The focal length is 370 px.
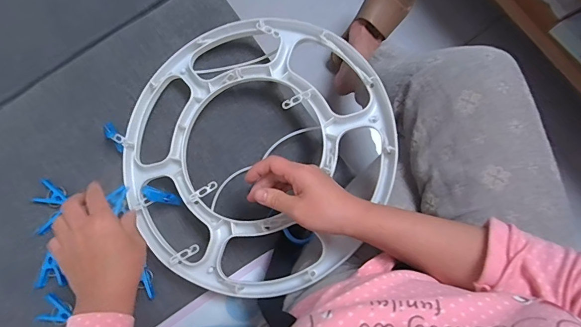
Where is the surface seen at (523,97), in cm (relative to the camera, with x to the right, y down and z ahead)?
(26.4, -7.5, 42.5)

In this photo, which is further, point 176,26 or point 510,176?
point 176,26

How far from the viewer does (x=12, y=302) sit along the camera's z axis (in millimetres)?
542

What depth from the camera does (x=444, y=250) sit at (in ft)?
1.17

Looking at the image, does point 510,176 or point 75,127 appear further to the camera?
point 75,127

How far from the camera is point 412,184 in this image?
1.618ft

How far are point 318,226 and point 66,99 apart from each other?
45.1 cm

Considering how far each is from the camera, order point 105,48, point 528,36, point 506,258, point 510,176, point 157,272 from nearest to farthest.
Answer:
point 506,258
point 510,176
point 157,272
point 105,48
point 528,36

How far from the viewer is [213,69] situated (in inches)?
22.34

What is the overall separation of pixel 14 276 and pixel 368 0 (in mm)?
852

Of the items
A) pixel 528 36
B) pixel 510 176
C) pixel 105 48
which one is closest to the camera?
pixel 510 176

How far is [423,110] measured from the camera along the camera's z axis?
1.534ft

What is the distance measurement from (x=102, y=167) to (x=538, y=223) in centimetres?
57.3

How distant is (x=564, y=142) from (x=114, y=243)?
1.03 metres

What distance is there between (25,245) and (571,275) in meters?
0.67

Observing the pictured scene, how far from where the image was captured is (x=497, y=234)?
34.7 cm

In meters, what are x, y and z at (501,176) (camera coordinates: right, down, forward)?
(0.231, 0.014, 0.409)

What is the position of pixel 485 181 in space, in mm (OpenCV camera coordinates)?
(216, 20, 414)

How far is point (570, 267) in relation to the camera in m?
0.32

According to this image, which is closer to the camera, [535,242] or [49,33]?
[535,242]

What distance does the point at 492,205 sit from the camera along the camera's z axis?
1.343 feet

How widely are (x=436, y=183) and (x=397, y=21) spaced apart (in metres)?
0.56

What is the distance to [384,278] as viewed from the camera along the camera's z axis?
32.5 centimetres
